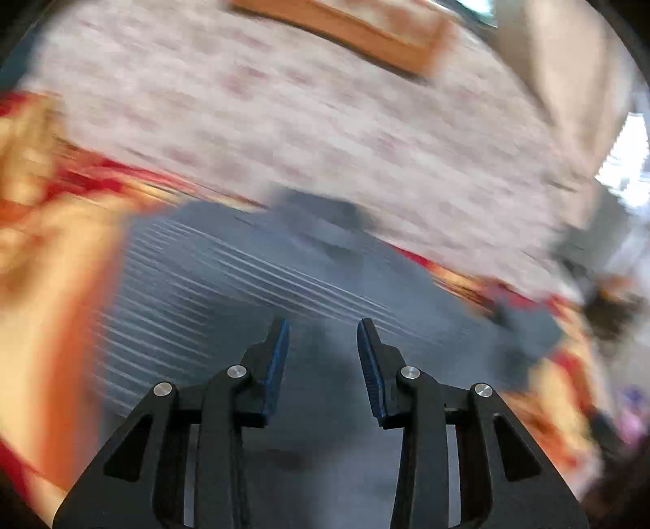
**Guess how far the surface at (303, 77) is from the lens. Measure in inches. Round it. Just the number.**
12

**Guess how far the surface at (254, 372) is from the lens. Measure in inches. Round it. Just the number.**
3

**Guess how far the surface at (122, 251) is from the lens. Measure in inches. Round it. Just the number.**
7

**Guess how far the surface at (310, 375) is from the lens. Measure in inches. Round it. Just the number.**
7

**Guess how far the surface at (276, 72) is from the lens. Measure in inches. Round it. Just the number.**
12

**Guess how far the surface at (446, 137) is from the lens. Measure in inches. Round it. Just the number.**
16

